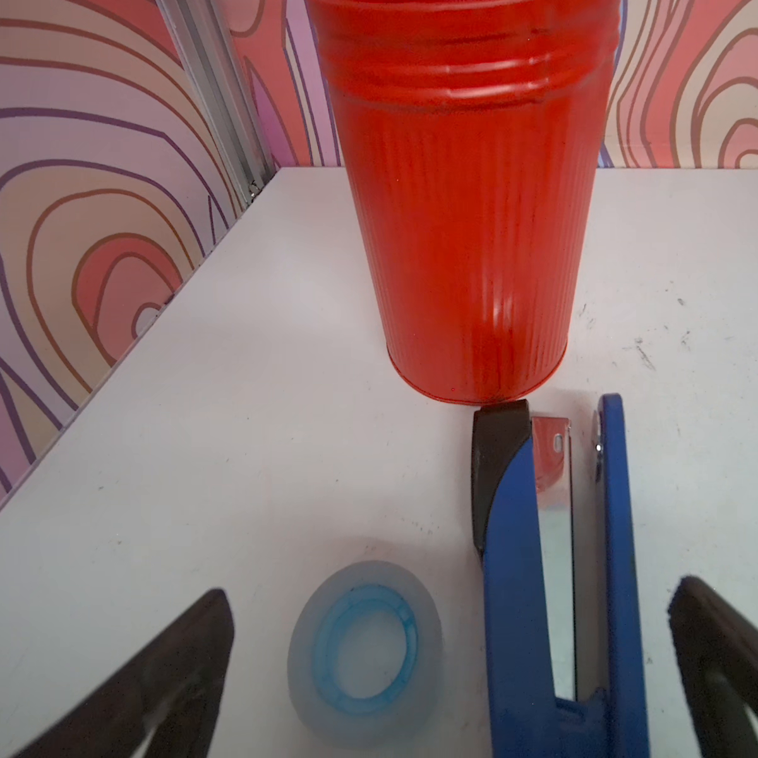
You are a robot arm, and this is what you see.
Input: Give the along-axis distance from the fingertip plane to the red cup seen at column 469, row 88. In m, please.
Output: Approx. 0.077 meters.
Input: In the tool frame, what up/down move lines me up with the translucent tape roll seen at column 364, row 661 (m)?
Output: Down: 0.062 meters.
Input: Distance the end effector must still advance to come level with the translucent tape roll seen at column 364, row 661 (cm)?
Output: Approx. 2.7 centimeters.
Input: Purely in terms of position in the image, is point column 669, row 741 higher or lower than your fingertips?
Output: Lower.
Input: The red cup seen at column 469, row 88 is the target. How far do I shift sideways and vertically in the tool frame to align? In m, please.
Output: Right: 0.010 meters, up: 0.101 meters.
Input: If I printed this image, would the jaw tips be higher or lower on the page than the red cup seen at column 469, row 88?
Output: Lower.
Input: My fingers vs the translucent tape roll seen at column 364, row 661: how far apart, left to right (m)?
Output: Left: 0.024 meters.
